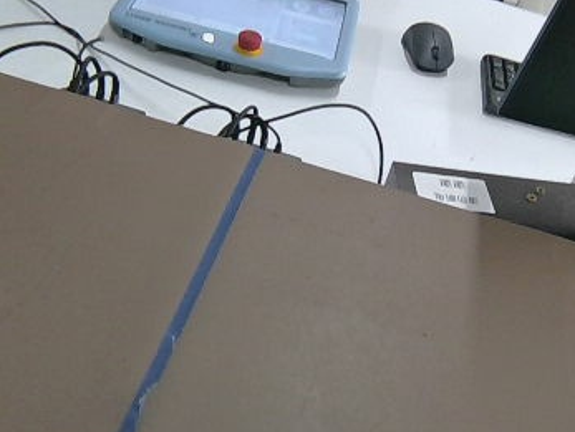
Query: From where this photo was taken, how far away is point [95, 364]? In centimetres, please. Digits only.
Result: 51.1
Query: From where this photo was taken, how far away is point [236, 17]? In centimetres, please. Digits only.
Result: 99.5
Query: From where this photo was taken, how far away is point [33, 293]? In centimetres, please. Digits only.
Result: 54.2
